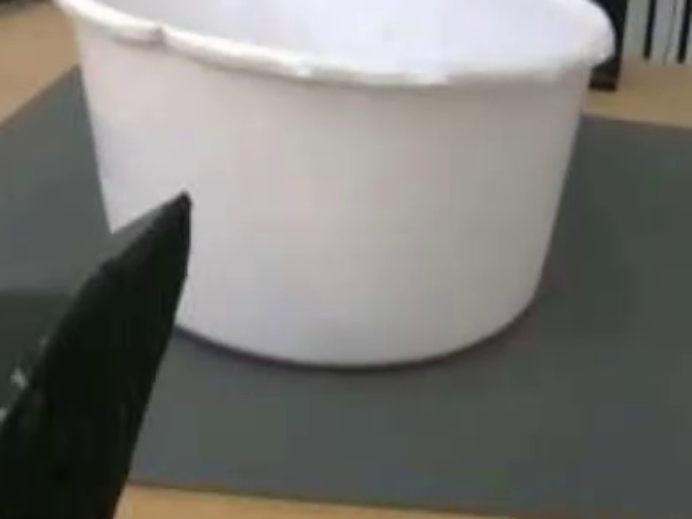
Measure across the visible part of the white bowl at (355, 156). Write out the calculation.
Actual size: about 17.2 cm
Edges: (92, 130), (563, 177)
Size in pixels = sqrt((563 - 92)^2 + (177 - 130)^2) = 473 px
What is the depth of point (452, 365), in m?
0.324
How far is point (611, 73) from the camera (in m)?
0.692
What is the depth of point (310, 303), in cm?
29.4
